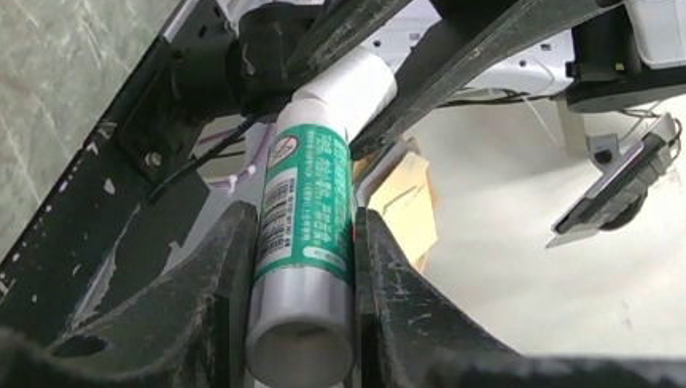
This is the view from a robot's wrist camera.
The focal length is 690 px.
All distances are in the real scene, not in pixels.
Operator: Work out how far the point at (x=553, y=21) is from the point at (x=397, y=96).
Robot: around 0.046 m
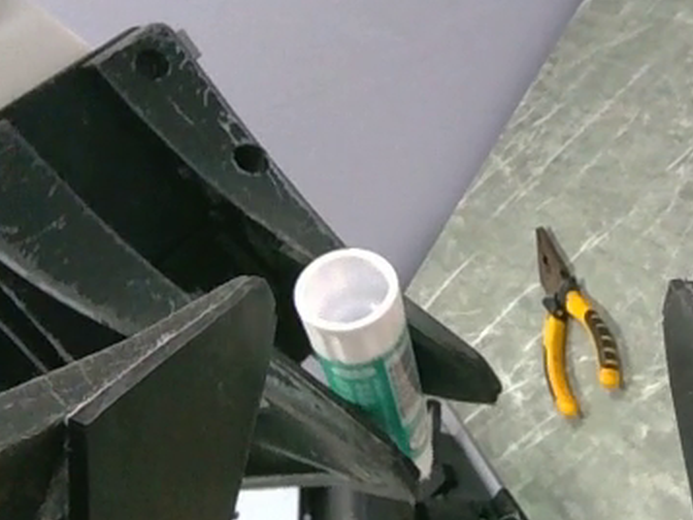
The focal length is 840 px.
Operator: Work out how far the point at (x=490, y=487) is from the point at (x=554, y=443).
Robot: around 0.067 m
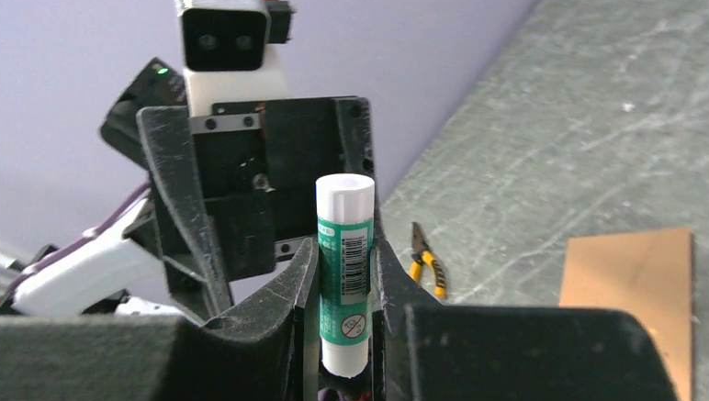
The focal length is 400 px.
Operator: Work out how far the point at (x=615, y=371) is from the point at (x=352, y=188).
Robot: around 0.101 m
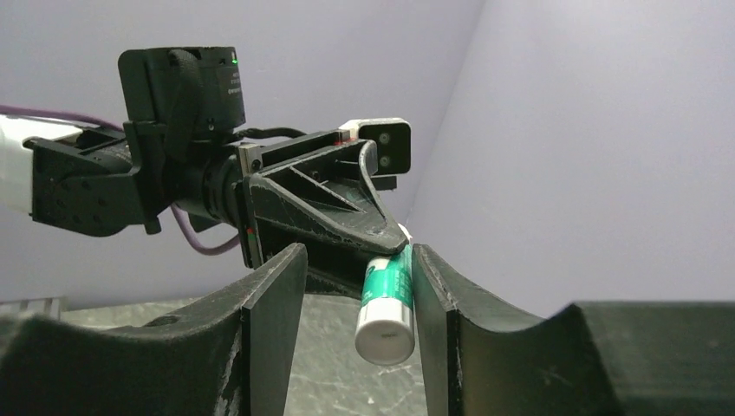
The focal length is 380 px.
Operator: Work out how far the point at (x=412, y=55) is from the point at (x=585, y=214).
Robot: around 0.460 m
